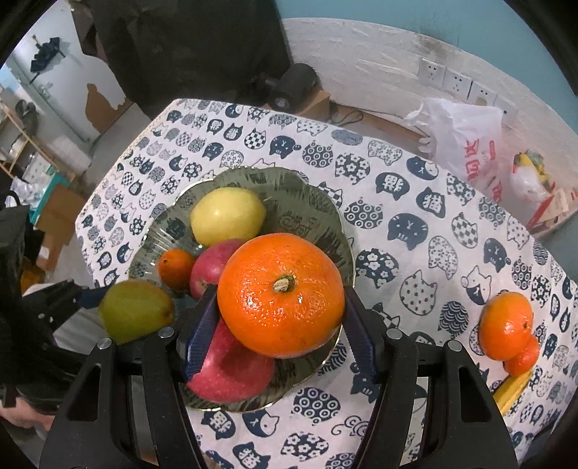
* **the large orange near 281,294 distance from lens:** 8.6 cm
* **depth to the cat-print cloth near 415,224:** 18.6 cm
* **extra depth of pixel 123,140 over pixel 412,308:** 120.1 cm
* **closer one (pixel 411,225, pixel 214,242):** Pixel 411,225
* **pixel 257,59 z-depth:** 59.6 cm
